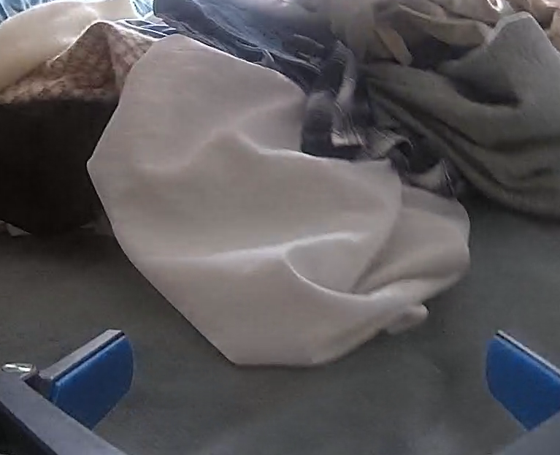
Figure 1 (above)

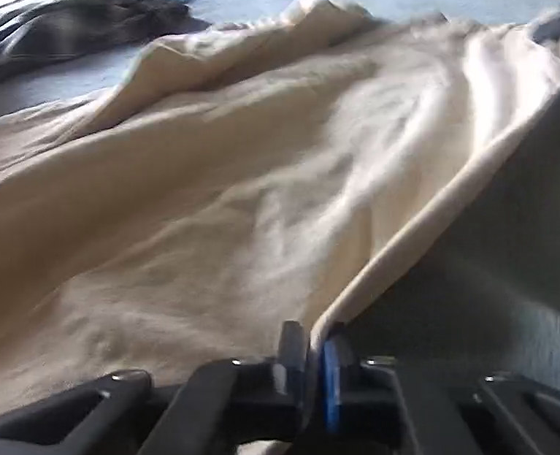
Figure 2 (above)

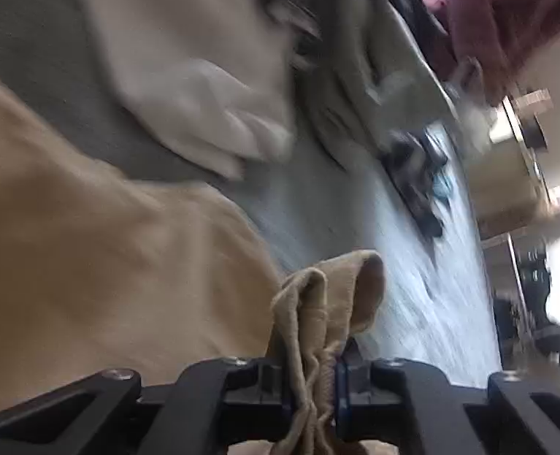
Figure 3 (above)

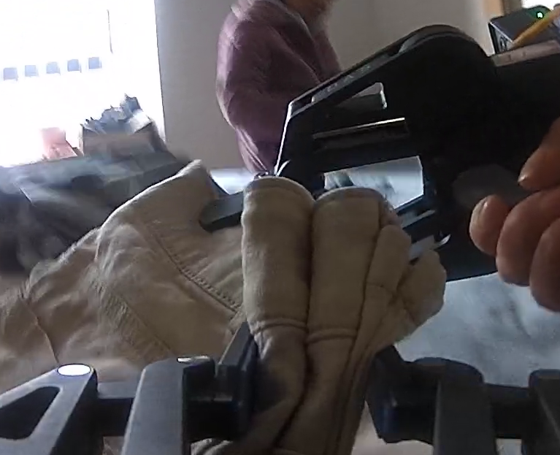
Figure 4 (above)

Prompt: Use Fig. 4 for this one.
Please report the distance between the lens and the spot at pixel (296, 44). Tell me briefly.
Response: Close to 1561mm.

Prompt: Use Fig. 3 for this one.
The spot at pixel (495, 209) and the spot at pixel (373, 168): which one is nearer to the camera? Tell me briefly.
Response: The spot at pixel (373, 168).

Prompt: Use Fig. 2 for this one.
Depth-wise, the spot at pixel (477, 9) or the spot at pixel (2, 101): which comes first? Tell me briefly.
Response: The spot at pixel (2, 101) is nearer.

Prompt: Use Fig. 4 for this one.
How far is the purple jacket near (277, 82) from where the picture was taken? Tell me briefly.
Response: That's 1518mm.

